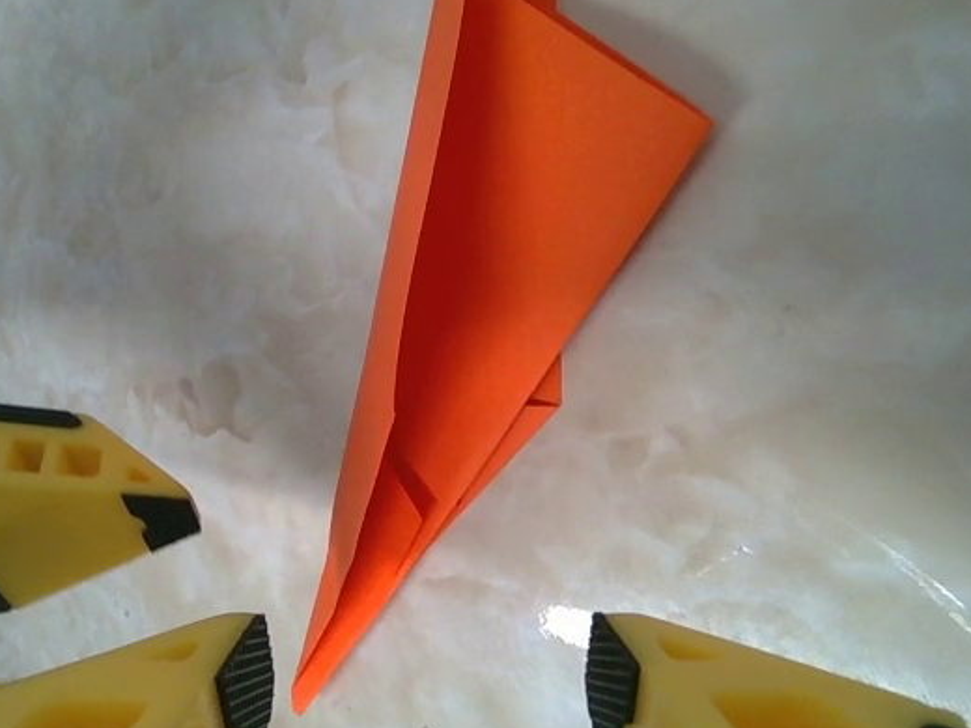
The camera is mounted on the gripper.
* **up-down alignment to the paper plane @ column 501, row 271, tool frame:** up: 2.4 cm
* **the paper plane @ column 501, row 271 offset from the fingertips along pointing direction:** 8.0 cm
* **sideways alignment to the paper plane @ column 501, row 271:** right: 1.6 cm
